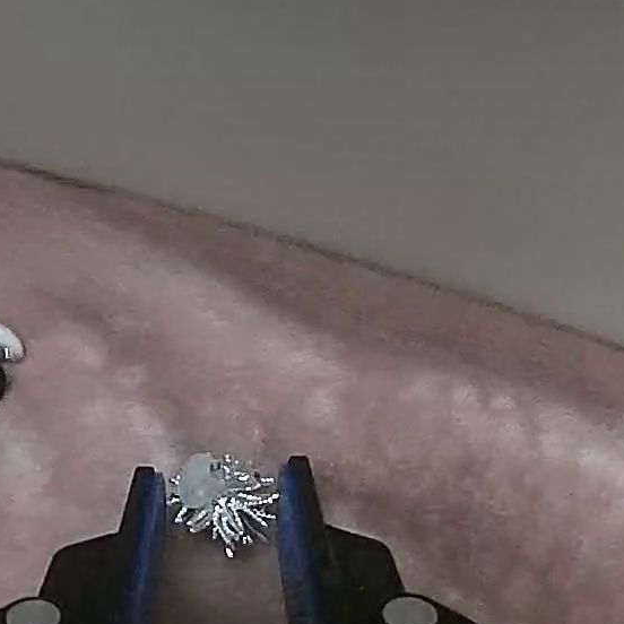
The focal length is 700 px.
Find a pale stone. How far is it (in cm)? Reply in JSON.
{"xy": [222, 505], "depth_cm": 12.8}
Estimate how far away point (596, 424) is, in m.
0.128
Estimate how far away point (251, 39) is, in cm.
10.0
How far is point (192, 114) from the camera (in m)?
0.126
